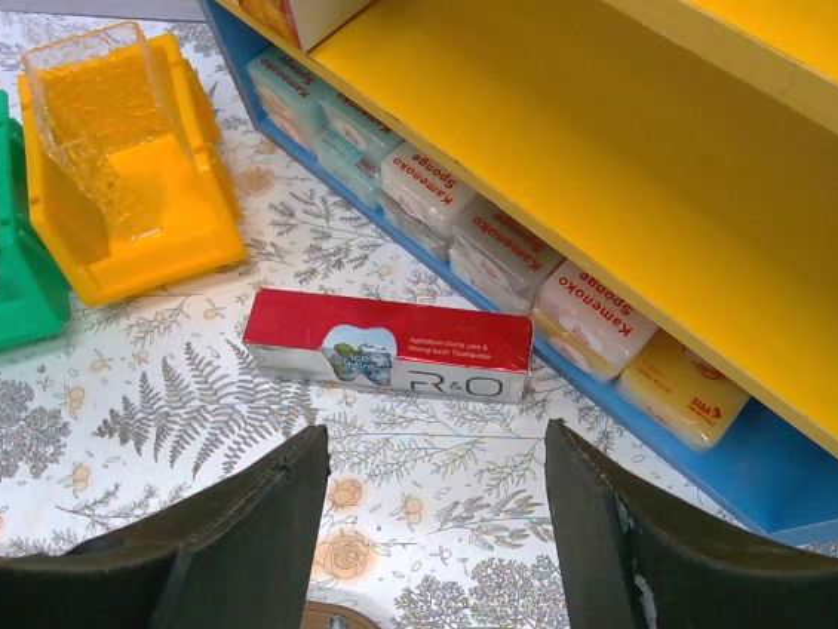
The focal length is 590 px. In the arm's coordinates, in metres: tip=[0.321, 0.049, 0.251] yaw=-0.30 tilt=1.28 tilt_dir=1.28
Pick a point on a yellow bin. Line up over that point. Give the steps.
Yellow bin: at (132, 199)
Going straight down, the gripper lands at: (454, 544)
Offset right in the image ~ -0.236 m
Offset up in the image ~ 0.238 m
Image right, in the arm's axes = (cos(yaw), sin(yaw)) = (cos(-0.30), sin(-0.30)) = (0.955, -0.296)
Image up, in the arm's axes = (-sin(yaw), cos(yaw)) = (0.296, 0.955)
Move = offset right * image right + offset up * image up = -0.236 * (0.955, -0.296) + 0.238 * (0.296, 0.955) = (-0.155, 0.297) m
Target = tip + move = (0.321, 0.049) + (-0.155, 0.297) = (0.166, 0.346) m
Distance to move = sqrt((-0.155)**2 + 0.297**2) = 0.335 m
Lined up before the move (within 0.02 m)? 0.335 >= 0.02, so no
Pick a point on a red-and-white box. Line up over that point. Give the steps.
Red-and-white box: at (316, 337)
Going straight down, the gripper lands at: (454, 544)
Offset right in the image ~ -0.087 m
Offset up in the image ~ 0.122 m
Image right, in the arm's axes = (cos(yaw), sin(yaw)) = (cos(-0.30), sin(-0.30)) = (0.955, -0.296)
Image up, in the arm's axes = (-sin(yaw), cos(yaw)) = (0.296, 0.955)
Move = offset right * image right + offset up * image up = -0.087 * (0.955, -0.296) + 0.122 * (0.296, 0.955) = (-0.047, 0.142) m
Target = tip + move = (0.321, 0.049) + (-0.047, 0.142) = (0.274, 0.191) m
Distance to move = sqrt((-0.047)**2 + 0.142**2) = 0.150 m
Lined up before the move (within 0.02 m)? 0.150 >= 0.02, so no
